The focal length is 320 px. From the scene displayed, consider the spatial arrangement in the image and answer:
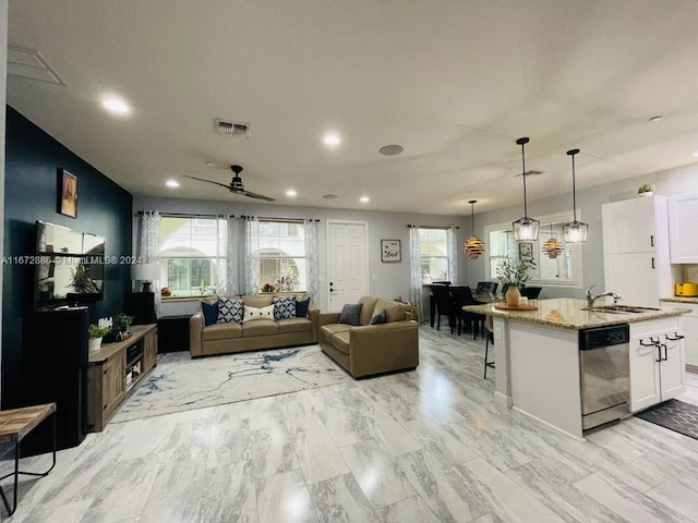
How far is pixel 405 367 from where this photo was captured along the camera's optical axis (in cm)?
397

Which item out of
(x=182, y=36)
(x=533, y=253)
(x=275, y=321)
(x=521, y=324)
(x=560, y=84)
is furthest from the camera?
(x=533, y=253)

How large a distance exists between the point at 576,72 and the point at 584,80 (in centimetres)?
14

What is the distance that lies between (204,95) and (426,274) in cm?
612

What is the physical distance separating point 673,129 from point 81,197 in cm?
619

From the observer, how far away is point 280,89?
2.31 metres

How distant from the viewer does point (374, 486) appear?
202cm

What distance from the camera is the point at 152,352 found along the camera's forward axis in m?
4.17

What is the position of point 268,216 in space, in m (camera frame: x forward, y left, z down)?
(6.04, 1.53, -0.87)

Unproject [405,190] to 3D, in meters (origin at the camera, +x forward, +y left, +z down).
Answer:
(5.16, -0.92, -1.17)

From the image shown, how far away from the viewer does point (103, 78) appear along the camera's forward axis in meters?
2.17

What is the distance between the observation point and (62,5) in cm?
161

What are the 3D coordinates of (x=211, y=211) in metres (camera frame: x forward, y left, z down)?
(5.66, 2.48, -0.89)

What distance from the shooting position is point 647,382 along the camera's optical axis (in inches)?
109

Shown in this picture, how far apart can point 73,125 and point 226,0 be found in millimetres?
2194

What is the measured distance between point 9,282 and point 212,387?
2008 mm

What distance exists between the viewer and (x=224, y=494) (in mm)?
1984

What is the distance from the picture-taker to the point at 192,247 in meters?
5.63

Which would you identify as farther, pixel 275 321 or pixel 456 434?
pixel 275 321

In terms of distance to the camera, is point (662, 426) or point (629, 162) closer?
point (662, 426)

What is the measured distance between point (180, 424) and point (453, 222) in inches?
268

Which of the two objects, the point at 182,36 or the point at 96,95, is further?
the point at 96,95

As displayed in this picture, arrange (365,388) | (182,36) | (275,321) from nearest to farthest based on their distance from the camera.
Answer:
(182,36)
(365,388)
(275,321)
